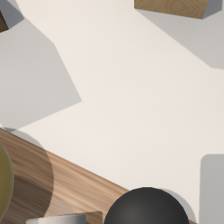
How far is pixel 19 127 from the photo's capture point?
0.155m

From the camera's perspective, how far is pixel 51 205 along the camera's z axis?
13.5 centimetres

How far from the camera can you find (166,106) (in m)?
0.152

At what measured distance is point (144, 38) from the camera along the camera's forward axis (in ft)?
0.564

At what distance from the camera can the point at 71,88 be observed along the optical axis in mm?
162
